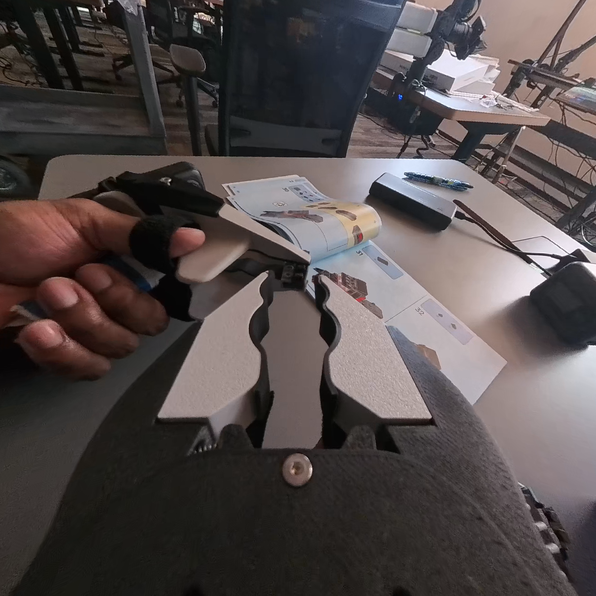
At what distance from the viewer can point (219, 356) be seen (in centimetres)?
8.0

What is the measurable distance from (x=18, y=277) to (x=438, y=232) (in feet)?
1.429

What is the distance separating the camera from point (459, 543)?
4.2 cm

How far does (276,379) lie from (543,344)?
290mm

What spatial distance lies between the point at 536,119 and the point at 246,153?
1.309 metres

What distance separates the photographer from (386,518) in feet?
0.146

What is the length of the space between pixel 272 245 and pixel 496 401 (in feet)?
0.756

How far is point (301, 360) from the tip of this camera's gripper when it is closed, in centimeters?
8.4

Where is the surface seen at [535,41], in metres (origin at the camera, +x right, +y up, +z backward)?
(2.476, 2.674, -2.606)

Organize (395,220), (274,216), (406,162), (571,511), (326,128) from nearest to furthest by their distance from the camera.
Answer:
1. (571,511)
2. (274,216)
3. (395,220)
4. (406,162)
5. (326,128)

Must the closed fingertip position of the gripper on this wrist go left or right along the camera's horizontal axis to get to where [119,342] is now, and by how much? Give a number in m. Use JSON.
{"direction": "left", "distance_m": 0.099}

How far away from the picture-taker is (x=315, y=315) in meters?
0.236

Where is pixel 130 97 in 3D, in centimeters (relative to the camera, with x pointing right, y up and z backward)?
(-113.4, 135.4, -169.0)

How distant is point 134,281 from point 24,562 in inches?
5.52

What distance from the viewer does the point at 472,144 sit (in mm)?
1161

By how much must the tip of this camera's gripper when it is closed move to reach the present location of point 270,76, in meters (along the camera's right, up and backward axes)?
(-0.075, 0.608, -0.550)

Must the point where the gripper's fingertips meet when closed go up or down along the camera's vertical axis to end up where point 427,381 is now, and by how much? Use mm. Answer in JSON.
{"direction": "down", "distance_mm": 40}

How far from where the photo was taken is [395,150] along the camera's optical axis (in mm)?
3042

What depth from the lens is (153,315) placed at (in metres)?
0.152

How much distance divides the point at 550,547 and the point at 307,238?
0.244 meters

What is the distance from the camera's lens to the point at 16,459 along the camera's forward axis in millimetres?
138

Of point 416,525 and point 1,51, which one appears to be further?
point 1,51

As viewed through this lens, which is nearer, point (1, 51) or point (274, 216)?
point (274, 216)

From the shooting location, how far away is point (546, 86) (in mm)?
2388

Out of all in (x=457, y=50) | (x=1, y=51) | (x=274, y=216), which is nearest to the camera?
(x=274, y=216)

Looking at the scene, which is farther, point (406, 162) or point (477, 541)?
point (406, 162)

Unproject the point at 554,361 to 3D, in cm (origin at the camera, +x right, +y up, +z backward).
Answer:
(26.2, -6.5, -25.5)
